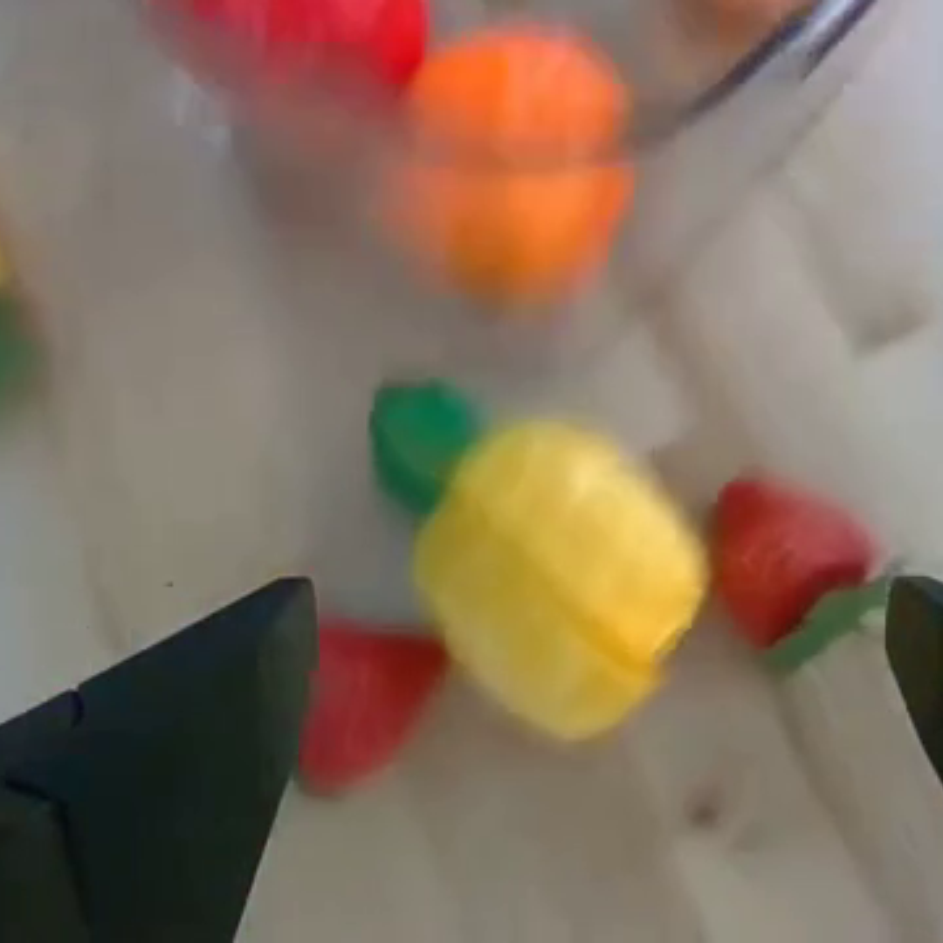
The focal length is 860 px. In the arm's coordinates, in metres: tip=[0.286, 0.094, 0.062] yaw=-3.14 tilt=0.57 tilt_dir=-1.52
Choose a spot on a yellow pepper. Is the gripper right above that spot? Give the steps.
Yellow pepper: pixel (556, 574)
Where the gripper would land: (618, 622)
Gap right in the picture ≈ -0.010 m
Gap up in the picture ≈ 0.007 m
Picture right, in the arm's axes = (cos(yaw), sin(yaw)) = (cos(-3.14), sin(-3.14)) = (-1.000, -0.002)
Picture up, in the arm's axes = (-sin(yaw), cos(yaw)) = (0.002, -1.000)
Move = gap right × picture right + gap up × picture up = -0.010 × (-1.000, -0.002) + 0.007 × (0.002, -1.000) = (0.010, -0.007) m
Target = tip + move = (0.286, 0.094) + (0.010, -0.007) = (0.296, 0.087) m
Distance to move = √(0.010² + (-0.007)²) = 0.012 m
Lined up (within 0.02 m)? 0.012 < 0.02, so yes
